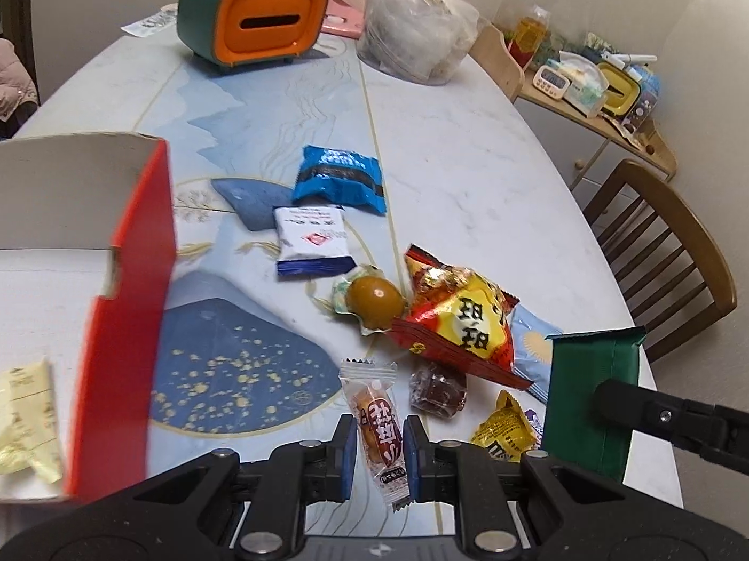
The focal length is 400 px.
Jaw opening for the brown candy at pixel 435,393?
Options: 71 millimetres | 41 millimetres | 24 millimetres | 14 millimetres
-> 41 millimetres
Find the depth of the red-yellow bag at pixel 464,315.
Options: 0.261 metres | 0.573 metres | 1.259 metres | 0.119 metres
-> 0.261 metres
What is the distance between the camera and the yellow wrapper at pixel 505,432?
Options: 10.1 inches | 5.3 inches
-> 10.1 inches
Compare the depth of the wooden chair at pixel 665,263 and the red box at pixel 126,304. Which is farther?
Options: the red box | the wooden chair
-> the wooden chair
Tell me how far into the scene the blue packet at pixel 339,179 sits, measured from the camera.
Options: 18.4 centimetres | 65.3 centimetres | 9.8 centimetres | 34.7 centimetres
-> 34.7 centimetres
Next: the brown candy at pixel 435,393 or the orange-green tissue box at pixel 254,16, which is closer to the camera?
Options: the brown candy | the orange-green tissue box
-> the brown candy
